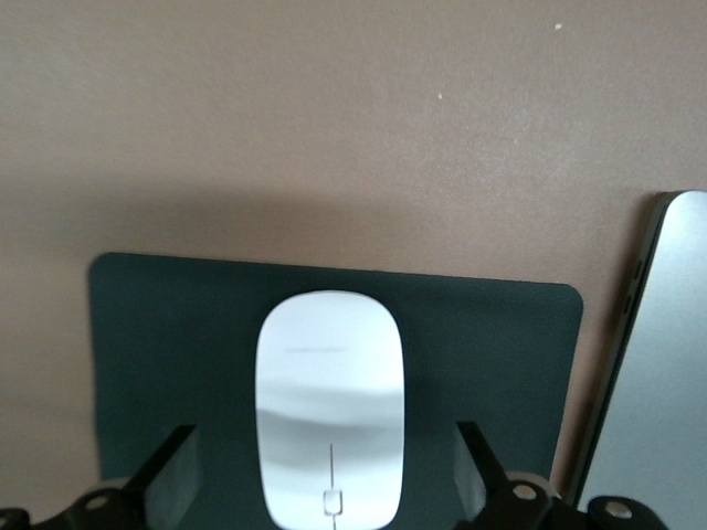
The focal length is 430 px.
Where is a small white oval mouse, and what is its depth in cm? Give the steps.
Pixel: (329, 383)
Edge pixels: (256, 410), (403, 410)
Size in the image = 403 - 256 = 147 px
True size ~ 5.9 cm
Distance from the camera = focal length * true size / size in the image = 430 * 5.9 / 147 = 17.3 cm
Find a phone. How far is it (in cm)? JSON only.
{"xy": [646, 444], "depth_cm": 18.7}
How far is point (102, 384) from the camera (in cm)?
18.3
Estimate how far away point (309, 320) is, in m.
0.17
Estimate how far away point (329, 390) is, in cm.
16.8
